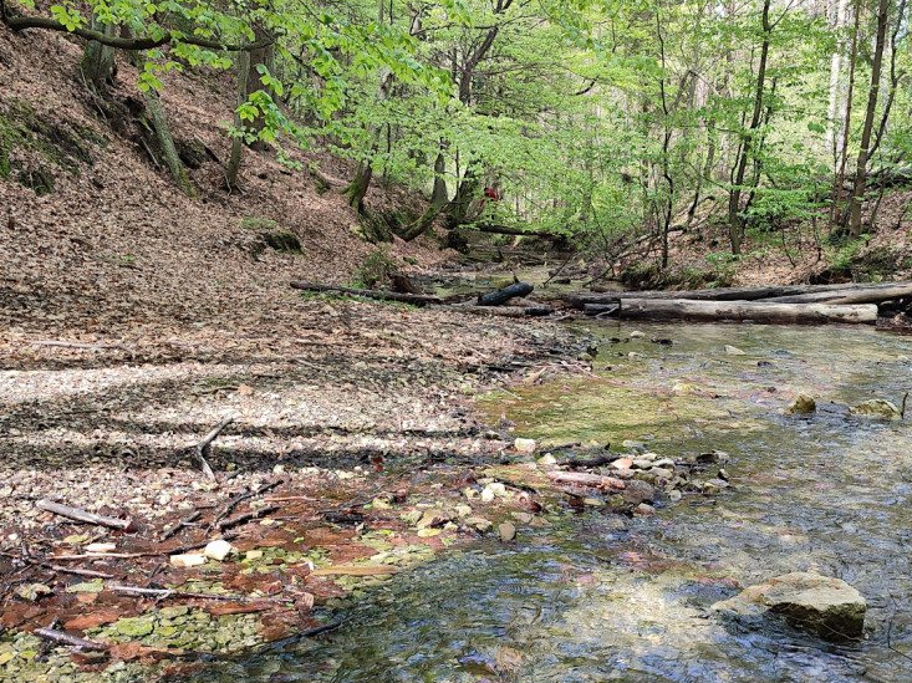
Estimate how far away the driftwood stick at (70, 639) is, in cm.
261.1
